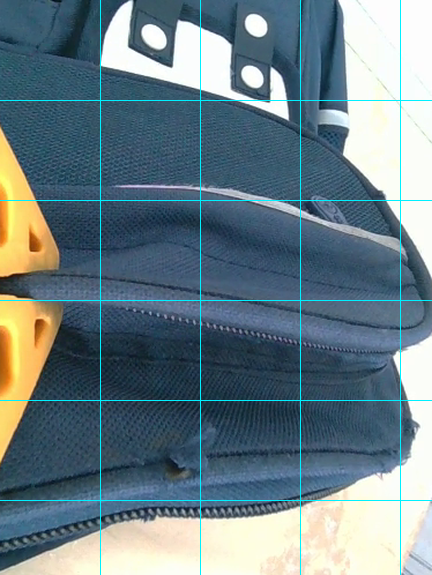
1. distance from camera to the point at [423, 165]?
48.3 cm
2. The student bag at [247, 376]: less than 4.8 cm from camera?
no
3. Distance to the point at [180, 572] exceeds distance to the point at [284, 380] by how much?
26.2 cm
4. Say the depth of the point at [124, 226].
11.7 cm
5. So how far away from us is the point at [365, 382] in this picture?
13.5 cm
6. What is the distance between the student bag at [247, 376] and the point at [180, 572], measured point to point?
34.5 cm
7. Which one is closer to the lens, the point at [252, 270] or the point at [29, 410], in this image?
the point at [29, 410]
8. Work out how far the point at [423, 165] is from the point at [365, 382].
42.3 cm
